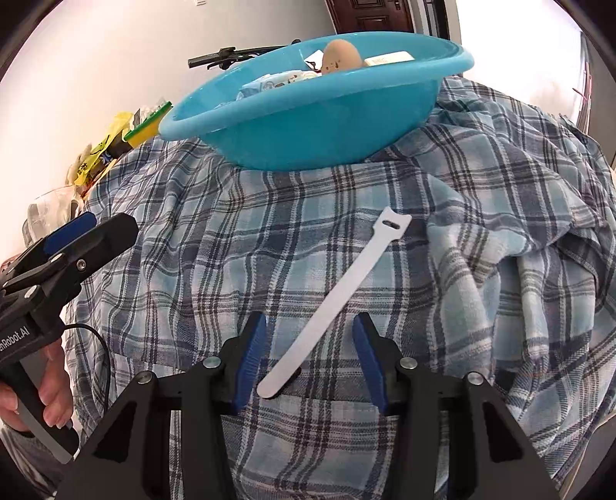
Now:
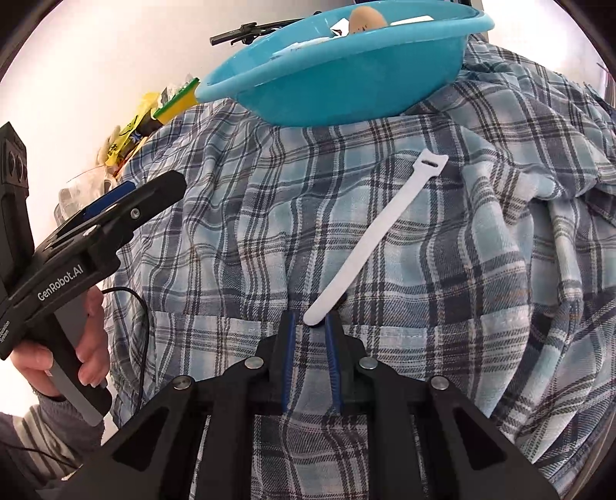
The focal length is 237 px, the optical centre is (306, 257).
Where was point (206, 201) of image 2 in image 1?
[164, 243]
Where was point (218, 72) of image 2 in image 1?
[185, 105]
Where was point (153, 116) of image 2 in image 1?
[124, 138]
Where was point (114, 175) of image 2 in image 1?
[82, 196]
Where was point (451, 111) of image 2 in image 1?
[420, 157]
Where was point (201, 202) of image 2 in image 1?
[159, 244]
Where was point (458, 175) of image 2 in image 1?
[423, 231]
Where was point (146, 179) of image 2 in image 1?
[111, 207]
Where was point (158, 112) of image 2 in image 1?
[128, 134]
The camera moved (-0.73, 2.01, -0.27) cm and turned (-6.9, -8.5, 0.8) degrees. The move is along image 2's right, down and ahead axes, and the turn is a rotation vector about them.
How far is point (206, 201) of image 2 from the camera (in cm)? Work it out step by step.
Match in image 1: (164, 243)
Lens distortion: too large to triangulate
Depth by eye ~ 22.6 cm
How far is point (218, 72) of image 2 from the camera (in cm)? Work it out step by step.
Match in image 1: (185, 105)
Lens distortion: too large to triangulate
Depth by eye ~ 22.6 cm
